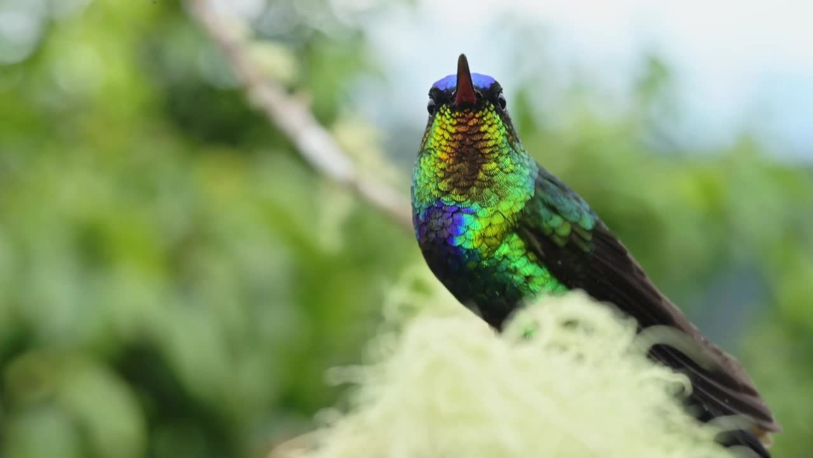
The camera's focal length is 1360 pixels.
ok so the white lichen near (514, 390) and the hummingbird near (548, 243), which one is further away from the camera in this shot The hummingbird
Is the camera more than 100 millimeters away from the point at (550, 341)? Yes
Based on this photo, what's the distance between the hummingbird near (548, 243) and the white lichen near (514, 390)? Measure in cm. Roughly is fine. 6 centimeters
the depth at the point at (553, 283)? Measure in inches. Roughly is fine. 10 inches
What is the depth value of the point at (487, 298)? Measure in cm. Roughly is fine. 25 centimeters
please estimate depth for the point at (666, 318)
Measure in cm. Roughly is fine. 25 centimeters
